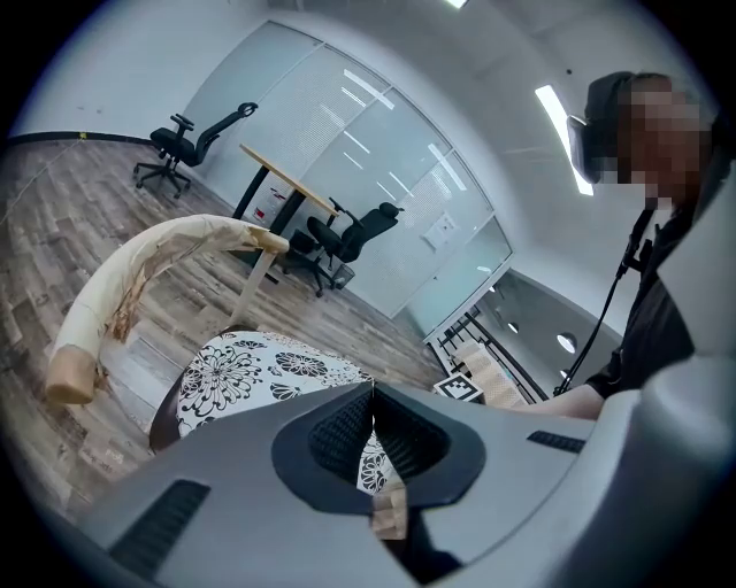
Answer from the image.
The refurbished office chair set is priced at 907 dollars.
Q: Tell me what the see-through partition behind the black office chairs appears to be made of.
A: It appears to be made of glass.
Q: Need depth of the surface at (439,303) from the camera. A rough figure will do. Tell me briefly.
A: Estimated at 9 ft.
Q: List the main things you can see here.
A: Office chairs, a desk, a patterned cushion, a curved armrest, a person, ceiling lights
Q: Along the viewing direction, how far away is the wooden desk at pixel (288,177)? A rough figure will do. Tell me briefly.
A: Looks like 3 ft.
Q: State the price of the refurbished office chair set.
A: The refurbished office chair set costs 907 dollars.
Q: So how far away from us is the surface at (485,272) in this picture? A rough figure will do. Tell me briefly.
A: It's 9 ft away.
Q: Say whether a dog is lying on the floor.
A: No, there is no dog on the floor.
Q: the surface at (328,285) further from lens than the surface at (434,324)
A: no
